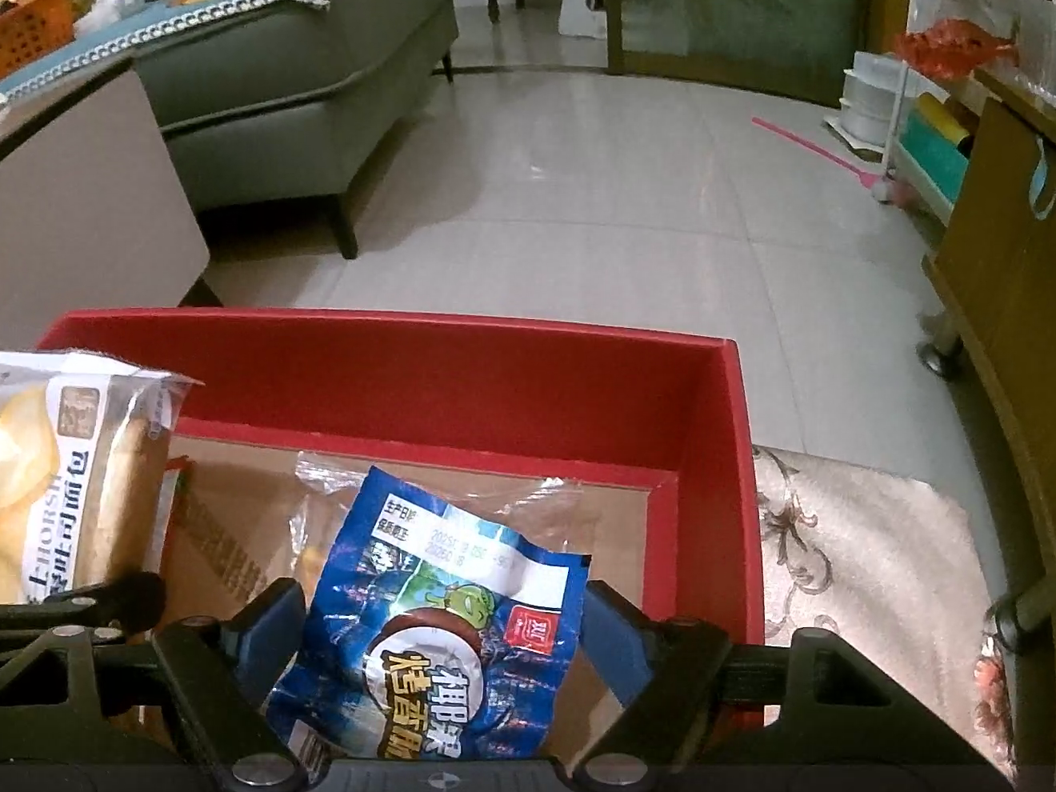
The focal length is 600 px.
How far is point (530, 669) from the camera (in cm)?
12.7
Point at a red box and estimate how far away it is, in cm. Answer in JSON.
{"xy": [500, 395], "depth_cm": 20.8}
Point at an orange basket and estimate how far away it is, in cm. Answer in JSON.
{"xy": [25, 34], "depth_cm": 60.9}
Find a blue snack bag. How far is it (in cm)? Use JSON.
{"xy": [442, 622], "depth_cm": 12.7}
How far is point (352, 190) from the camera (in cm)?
96.2
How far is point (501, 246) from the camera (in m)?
0.81
